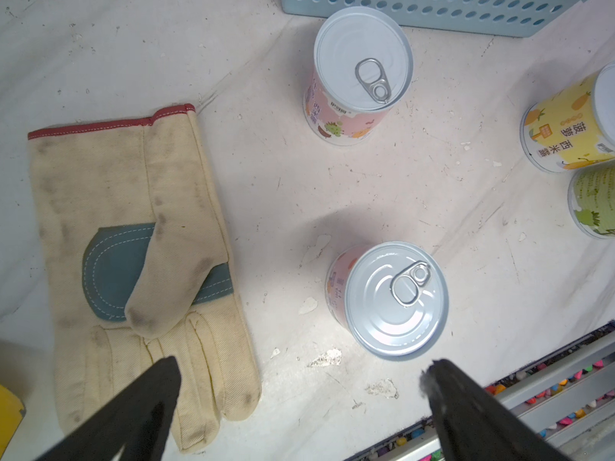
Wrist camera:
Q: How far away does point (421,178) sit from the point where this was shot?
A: 25.2 centimeters
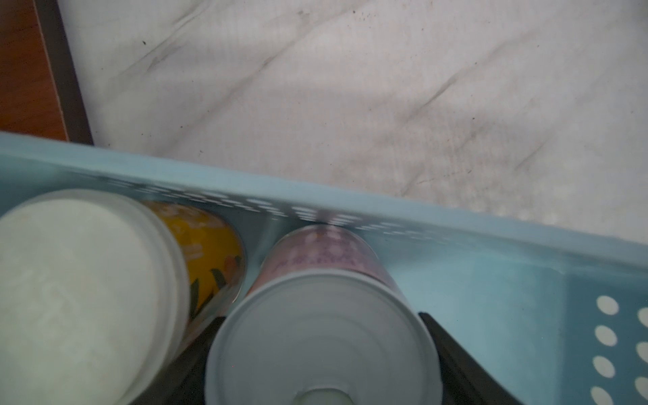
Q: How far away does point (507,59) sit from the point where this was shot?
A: 15.7 centimeters
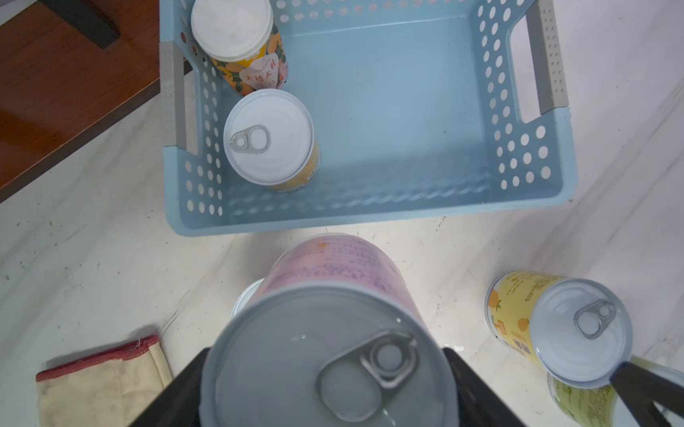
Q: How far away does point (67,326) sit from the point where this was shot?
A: 26.4 centimeters
